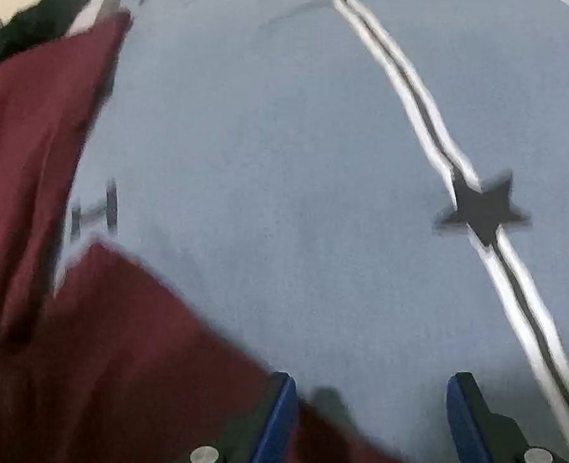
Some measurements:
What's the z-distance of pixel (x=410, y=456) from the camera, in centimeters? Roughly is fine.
approximately 11 cm
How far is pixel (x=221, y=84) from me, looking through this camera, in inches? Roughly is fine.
approximately 9 in
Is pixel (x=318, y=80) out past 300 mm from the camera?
no
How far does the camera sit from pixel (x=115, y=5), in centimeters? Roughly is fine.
approximately 47 cm
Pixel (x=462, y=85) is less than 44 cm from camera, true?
yes
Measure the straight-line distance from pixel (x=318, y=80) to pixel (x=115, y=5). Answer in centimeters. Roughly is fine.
approximately 45 cm
